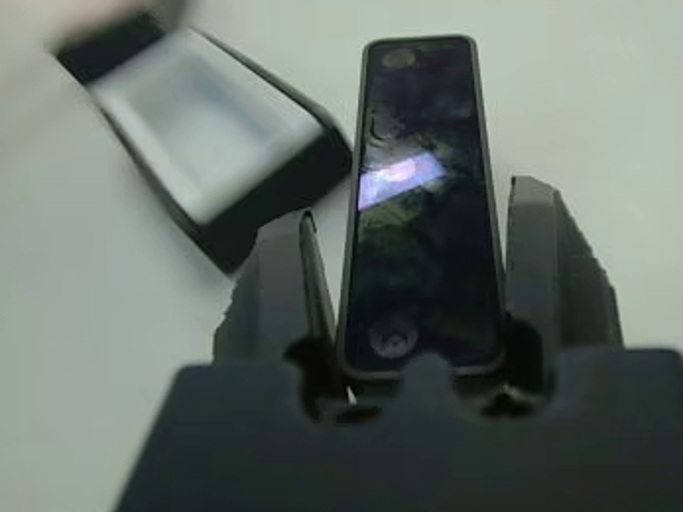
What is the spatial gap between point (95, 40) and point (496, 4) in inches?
7.68

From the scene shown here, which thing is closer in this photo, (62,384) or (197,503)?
(197,503)

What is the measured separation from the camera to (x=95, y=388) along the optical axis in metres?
0.170

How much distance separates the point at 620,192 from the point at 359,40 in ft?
0.443

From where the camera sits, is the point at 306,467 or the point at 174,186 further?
the point at 174,186

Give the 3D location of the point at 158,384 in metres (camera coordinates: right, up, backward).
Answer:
(-0.046, -0.033, -0.160)

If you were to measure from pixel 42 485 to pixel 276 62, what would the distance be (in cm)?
16.7

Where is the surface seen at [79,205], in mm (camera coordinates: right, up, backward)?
(-97, 19, -239)

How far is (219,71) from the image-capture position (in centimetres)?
21.3

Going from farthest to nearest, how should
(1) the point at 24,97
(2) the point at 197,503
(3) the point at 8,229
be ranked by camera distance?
(1) the point at 24,97, (3) the point at 8,229, (2) the point at 197,503

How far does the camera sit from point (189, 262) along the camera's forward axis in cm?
18.6

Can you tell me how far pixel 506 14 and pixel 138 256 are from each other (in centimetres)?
14.7

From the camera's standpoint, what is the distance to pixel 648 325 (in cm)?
10.6

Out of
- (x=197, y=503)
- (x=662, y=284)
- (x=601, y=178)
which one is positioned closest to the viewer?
(x=197, y=503)

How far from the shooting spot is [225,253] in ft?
0.535

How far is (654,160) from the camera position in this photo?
0.418 ft

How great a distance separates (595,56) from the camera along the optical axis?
16.0cm

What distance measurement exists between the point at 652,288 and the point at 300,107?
0.356 feet

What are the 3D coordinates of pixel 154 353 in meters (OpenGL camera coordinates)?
(-0.049, -0.026, -0.168)

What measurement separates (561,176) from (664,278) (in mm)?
39

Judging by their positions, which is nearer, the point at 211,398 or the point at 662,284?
the point at 211,398

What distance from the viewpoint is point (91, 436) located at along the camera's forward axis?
6.32 inches

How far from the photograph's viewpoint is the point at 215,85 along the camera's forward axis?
0.732ft
